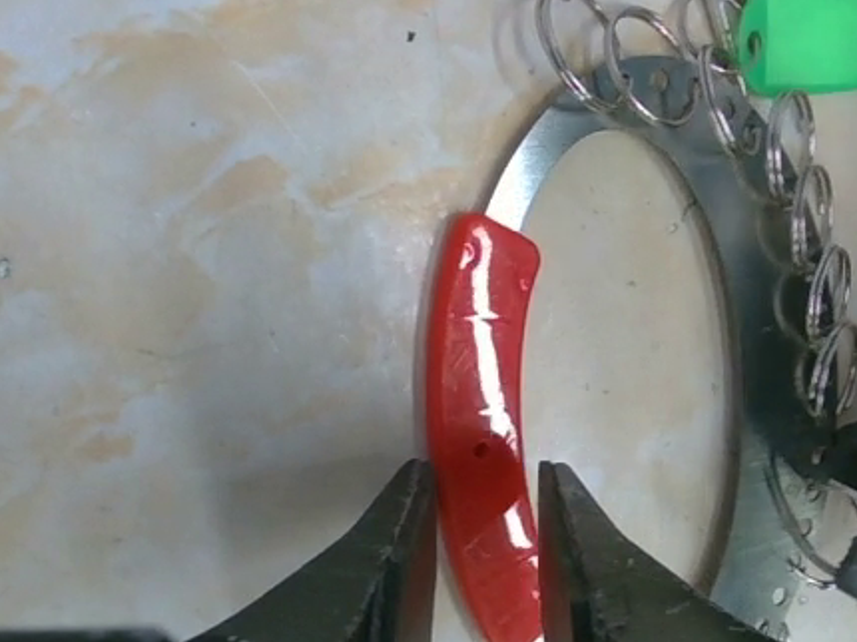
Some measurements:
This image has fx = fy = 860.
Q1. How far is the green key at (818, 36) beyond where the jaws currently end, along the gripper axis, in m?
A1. Around 0.082 meters

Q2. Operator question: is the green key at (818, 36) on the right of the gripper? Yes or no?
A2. Yes

